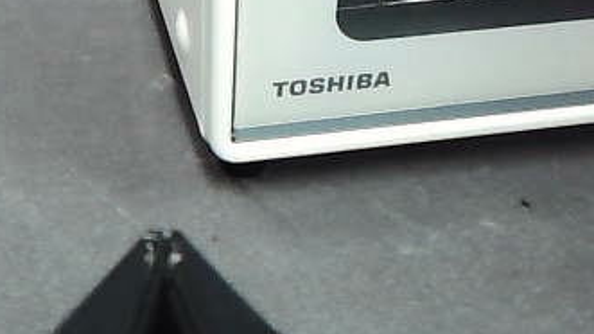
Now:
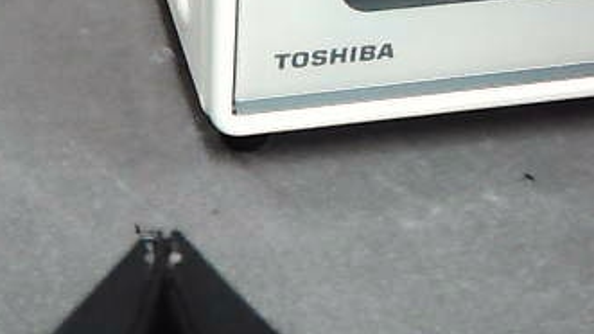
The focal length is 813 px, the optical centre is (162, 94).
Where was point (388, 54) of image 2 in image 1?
[385, 83]
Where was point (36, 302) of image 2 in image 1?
[37, 329]
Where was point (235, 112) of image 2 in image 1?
[234, 139]
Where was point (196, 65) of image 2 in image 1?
[196, 93]
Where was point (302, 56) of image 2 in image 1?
[300, 84]
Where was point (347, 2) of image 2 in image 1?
[344, 31]
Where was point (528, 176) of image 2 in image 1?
[524, 203]
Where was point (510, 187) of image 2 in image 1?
[507, 214]
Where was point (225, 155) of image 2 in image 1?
[224, 182]
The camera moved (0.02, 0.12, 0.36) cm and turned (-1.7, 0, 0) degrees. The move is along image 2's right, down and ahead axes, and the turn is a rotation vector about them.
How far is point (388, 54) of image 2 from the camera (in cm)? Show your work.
In image 1: (385, 83)
Lens distortion: small
With the camera's turn undone = (385, 83) rotated by (1.7, 0, 0) degrees = (385, 59)
Disparity in y = 59 - 54 = 5 px, too small to triangulate
Estimated depth ~ 27.3 cm
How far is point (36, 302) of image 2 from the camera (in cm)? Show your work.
In image 1: (37, 329)
Lens distortion: small
With the camera's turn undone = (37, 329) rotated by (1.7, 0, 0) degrees = (38, 303)
Disparity in x = 38 - 36 = 2 px, too small to triangulate
Estimated depth ~ 25.6 cm
